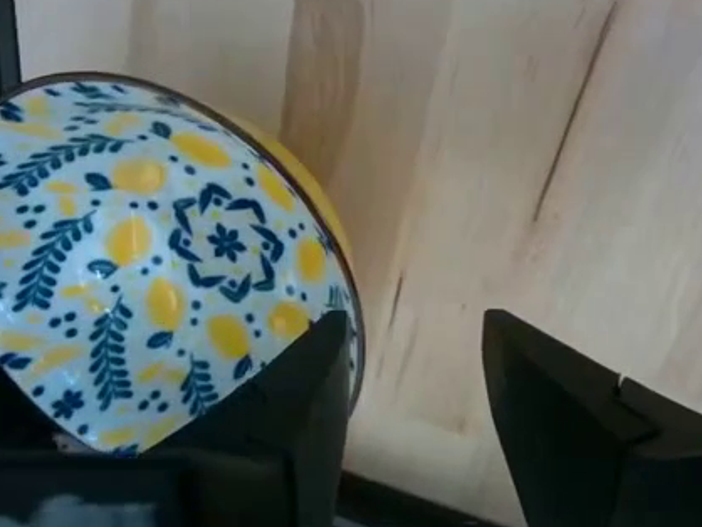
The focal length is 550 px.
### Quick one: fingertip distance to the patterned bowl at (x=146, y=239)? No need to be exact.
0.11 m

